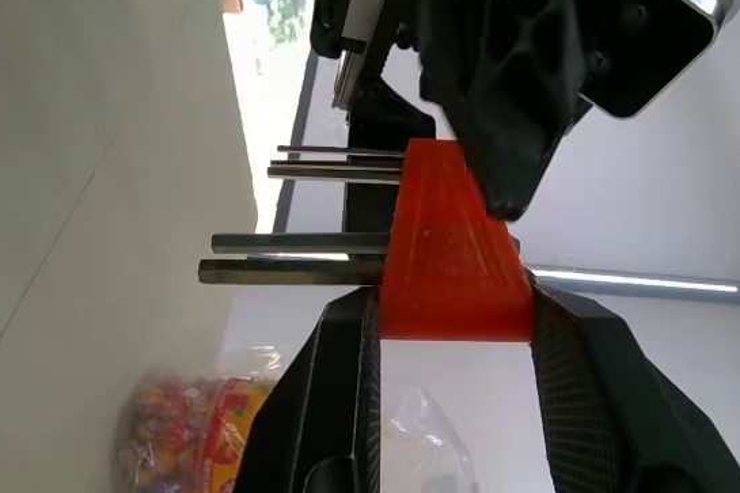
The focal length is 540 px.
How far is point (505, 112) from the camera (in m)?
0.088
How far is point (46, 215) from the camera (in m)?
0.314
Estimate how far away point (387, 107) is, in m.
0.161
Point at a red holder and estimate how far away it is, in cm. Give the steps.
Pixel: (448, 247)
Edges: (389, 239), (512, 241)
Apparent span = √((512 − 389)² + (241 − 239)²) = 123 px
Actual span ≈ 2.3 cm
Distance from the camera = focal length × actual span ÷ apparent span = 540 × 2.3 ÷ 123 = 10.1 cm
